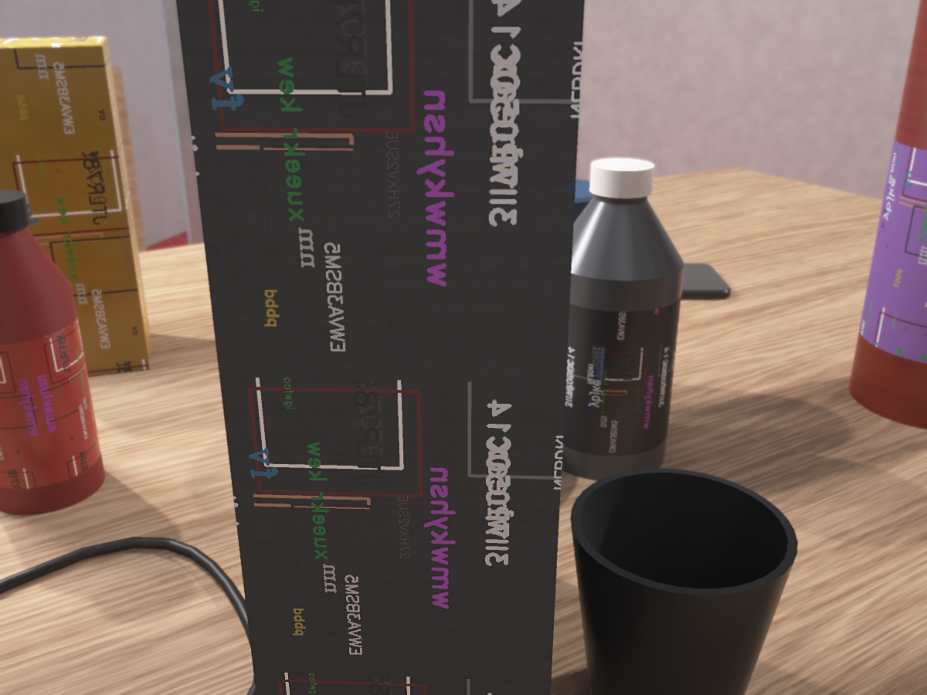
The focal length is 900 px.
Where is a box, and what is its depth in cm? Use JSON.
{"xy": [76, 187], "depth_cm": 53.4}
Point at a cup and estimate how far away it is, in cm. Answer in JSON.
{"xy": [677, 550], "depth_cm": 32.9}
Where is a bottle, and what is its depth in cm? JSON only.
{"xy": [620, 327], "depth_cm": 42.7}
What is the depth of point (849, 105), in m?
3.646
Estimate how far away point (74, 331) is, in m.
0.424
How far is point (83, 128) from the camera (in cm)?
52.3
